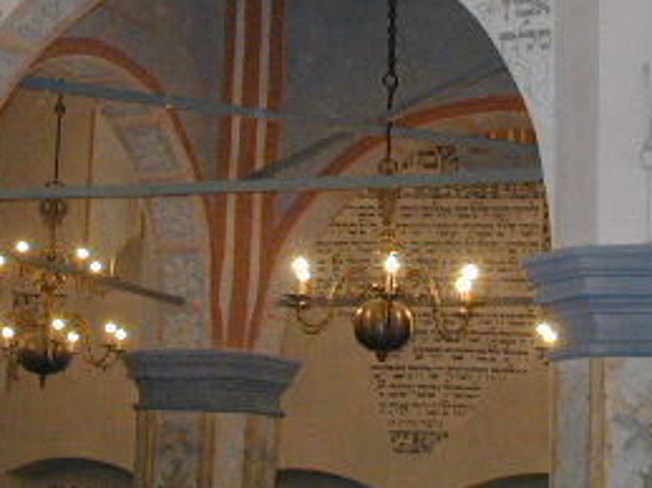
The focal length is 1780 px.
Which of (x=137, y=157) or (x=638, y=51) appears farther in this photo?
(x=137, y=157)

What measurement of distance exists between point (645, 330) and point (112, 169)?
11.1 metres

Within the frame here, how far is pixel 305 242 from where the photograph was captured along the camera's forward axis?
1230 cm

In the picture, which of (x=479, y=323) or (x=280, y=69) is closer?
(x=280, y=69)

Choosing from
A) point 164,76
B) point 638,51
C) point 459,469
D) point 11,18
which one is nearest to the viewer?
point 638,51

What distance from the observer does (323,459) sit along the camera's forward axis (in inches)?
629

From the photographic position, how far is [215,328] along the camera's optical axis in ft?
39.5

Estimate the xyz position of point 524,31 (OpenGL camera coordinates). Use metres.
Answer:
(0.80, 0.85, -7.19)

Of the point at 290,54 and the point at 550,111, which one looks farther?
the point at 290,54

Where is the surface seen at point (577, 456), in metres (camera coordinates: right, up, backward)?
(0.92, -0.78, -6.63)

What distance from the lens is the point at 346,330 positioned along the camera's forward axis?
1620cm

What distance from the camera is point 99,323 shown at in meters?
17.1

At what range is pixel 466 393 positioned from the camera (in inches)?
614

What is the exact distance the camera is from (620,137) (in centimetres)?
677

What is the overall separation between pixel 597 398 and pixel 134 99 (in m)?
3.31

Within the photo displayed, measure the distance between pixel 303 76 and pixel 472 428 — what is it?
13.9 ft

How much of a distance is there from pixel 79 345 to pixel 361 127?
824cm

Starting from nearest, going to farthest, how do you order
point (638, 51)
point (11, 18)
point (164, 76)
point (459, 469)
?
point (638, 51)
point (11, 18)
point (164, 76)
point (459, 469)

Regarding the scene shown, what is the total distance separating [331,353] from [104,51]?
566 centimetres

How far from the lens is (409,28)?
12.6 metres

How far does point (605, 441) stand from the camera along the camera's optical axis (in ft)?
21.5

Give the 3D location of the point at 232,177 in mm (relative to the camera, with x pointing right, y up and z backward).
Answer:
(-636, 456, -12170)

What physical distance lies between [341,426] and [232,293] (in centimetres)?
413
